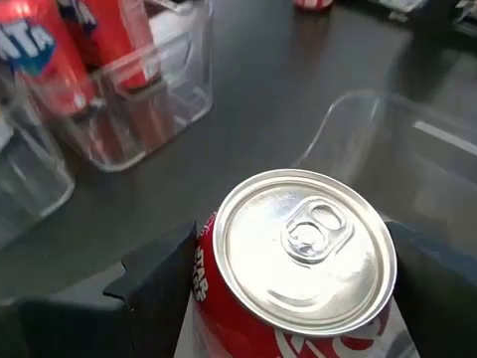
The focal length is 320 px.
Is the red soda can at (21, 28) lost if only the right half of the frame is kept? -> Yes
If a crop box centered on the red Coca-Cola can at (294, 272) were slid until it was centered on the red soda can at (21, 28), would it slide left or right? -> Left
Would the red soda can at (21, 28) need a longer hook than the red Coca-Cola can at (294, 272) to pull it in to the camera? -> Yes
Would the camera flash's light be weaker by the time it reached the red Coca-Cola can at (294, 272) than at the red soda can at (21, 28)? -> No
